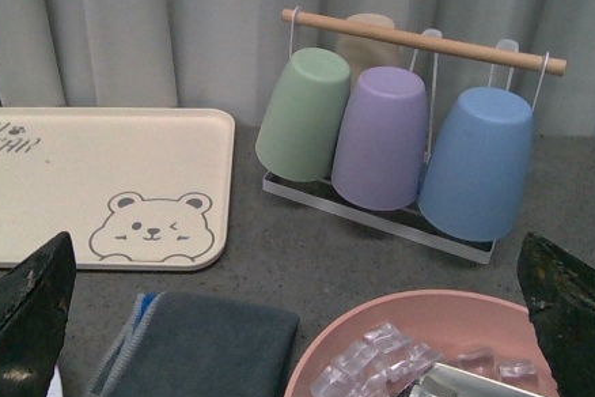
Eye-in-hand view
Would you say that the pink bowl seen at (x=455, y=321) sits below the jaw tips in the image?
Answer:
Yes
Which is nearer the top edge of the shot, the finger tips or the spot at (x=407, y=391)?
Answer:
The finger tips
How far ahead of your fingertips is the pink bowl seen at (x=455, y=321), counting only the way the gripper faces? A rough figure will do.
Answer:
Approx. 149 millimetres
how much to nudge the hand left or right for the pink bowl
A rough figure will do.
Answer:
Right by 123 millimetres
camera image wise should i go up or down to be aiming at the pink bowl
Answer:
Down
